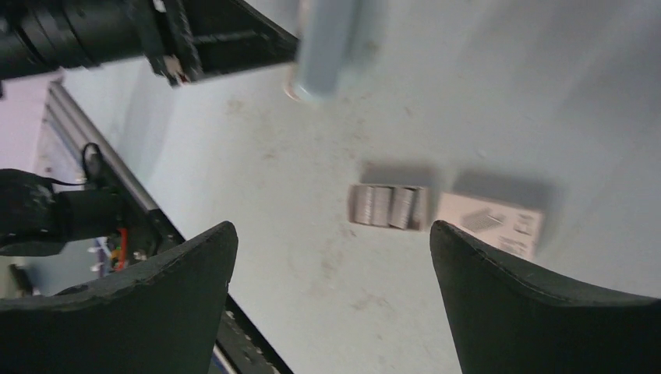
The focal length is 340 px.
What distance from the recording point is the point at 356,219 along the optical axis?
0.240 meters

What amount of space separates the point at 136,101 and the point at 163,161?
0.312ft

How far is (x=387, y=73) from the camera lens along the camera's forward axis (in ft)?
0.777

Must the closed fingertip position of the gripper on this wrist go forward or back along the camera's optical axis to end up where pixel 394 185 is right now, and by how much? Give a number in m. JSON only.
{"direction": "forward", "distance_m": 0.075}

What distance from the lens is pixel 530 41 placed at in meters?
0.189

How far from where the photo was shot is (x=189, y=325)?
10.1 cm

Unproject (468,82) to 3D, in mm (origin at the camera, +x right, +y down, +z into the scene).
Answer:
(84, -65, 208)

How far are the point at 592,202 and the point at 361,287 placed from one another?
0.157m

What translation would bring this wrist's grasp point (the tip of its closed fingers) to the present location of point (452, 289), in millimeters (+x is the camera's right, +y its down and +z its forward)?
(44, 19, -29)

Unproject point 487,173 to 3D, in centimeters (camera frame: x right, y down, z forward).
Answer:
(9.4, -0.9, 20.4)

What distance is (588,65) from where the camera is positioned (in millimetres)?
175

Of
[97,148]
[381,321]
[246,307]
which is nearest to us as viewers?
[381,321]

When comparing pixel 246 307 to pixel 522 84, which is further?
pixel 246 307

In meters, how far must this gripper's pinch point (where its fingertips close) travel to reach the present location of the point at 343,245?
0.118

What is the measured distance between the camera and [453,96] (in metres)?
0.213

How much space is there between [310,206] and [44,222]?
0.970 ft

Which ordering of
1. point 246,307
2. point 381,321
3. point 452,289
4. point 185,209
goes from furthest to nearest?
point 185,209 → point 246,307 → point 381,321 → point 452,289

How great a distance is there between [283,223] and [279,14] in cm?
18.2

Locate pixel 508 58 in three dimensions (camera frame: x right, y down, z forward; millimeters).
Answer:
(103, -76, 195)

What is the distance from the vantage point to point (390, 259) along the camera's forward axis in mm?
242

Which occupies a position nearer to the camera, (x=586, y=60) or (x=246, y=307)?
(x=586, y=60)

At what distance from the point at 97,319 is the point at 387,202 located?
18.4 cm

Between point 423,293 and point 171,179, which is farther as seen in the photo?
point 171,179

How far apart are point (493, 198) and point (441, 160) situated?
39mm

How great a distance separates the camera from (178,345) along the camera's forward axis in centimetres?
9.5

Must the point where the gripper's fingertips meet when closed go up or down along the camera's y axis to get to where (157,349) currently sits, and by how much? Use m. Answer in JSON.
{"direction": "down", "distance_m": 0.023}

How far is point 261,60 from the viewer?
236mm
